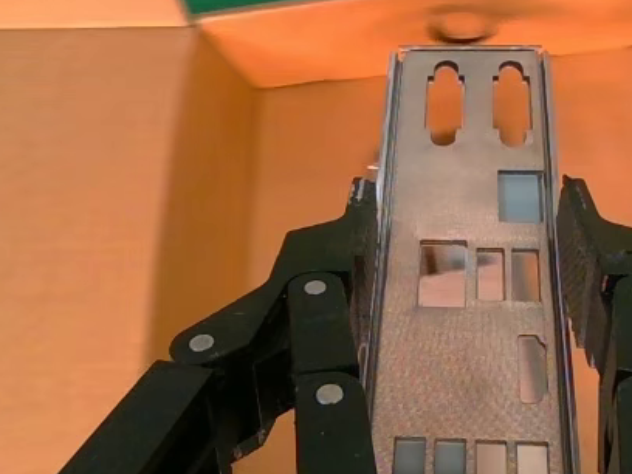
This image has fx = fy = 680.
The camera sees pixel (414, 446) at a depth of 14 centimetres.
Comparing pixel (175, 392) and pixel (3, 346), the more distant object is pixel (3, 346).
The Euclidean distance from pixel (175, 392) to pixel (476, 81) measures 12 centimetres.
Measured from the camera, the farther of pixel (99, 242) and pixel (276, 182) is pixel (276, 182).
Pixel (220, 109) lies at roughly 24 centimetres from the camera.
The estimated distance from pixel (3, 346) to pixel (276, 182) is 10 centimetres.
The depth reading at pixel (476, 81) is 18 centimetres.
